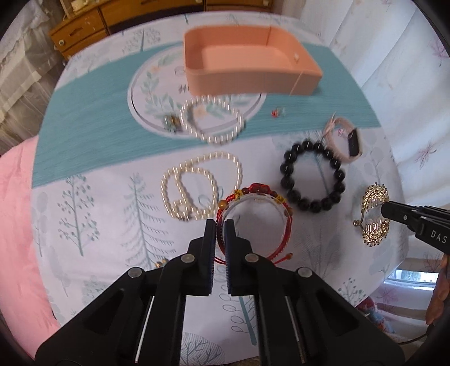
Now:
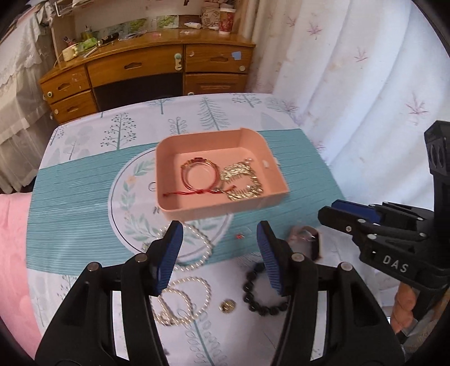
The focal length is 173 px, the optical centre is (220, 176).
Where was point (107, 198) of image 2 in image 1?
[127, 86]
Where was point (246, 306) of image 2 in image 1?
[283, 194]
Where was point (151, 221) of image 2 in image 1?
[176, 98]
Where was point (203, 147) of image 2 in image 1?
[231, 42]
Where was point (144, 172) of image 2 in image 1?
[169, 62]
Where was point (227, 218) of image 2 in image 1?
[260, 98]
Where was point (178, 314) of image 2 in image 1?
[199, 203]
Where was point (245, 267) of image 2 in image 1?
[283, 147]
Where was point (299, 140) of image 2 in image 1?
[328, 55]
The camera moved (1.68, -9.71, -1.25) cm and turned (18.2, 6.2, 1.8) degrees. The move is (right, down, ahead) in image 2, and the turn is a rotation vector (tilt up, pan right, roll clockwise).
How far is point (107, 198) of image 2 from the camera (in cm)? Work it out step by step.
In image 1: (127, 86)
Lens distortion: too large to triangulate
Depth by eye: about 23.9 cm
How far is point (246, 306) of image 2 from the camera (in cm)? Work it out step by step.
In image 1: (283, 194)
Lens distortion: too large to triangulate
Depth by eye: about 18.1 cm
